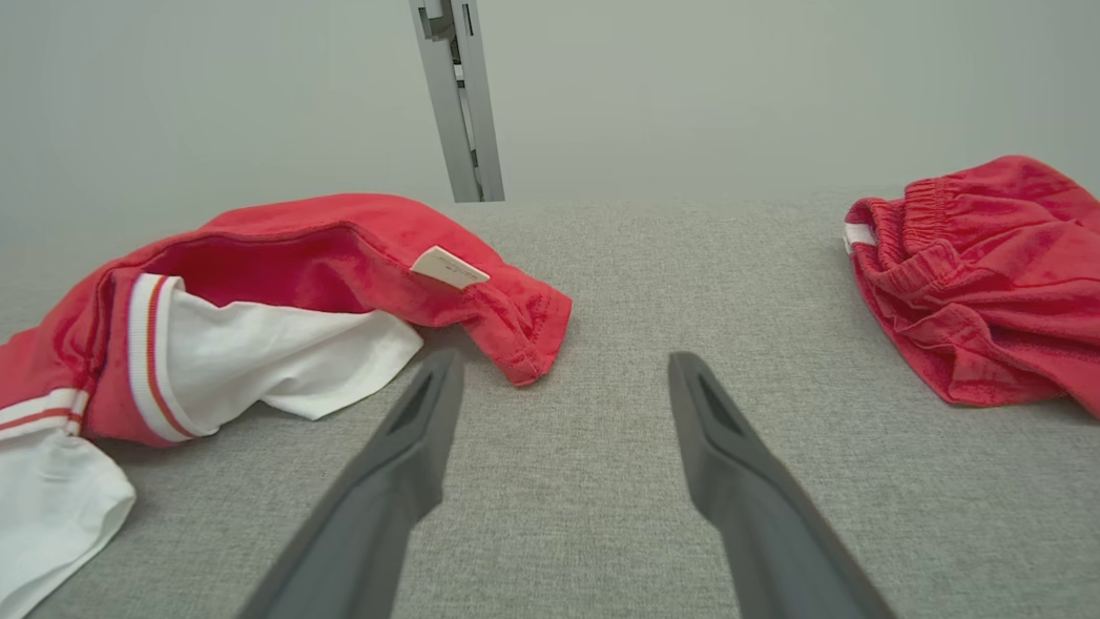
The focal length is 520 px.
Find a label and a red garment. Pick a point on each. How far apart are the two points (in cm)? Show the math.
Label: pixel (441, 264), depth ≈ 22.9 cm
Red garment: pixel (1030, 303), depth ≈ 21.0 cm
Offset across the image ≈ 25.0 cm
Depth offset = 22.9 - 21.0 = 1.9 cm
Distance = √(offset across the image² + depth offset²) = √(25.0² + 1.9²) = 25.1 cm
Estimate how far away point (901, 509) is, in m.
0.18
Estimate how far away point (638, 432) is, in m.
0.22
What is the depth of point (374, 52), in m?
0.67
